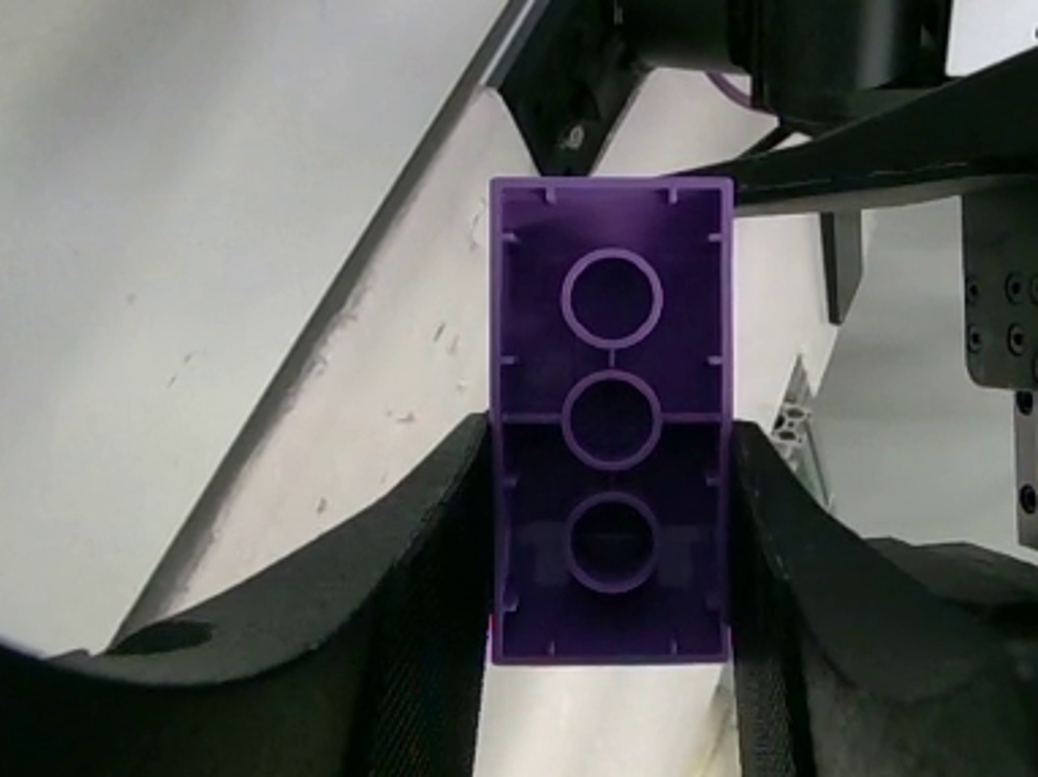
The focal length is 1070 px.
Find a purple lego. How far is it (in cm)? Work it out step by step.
Location: (610, 267)
Edges: (611, 180), (611, 661)
Size in the image = 661 - 180 = 481 px
Physical size ≈ 6.2 cm
Distance from the camera = focal length × physical size / size in the image = 1070 × 6.2 / 481 = 13.8 cm
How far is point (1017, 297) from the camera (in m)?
0.202
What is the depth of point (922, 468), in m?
1.536
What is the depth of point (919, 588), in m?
0.088
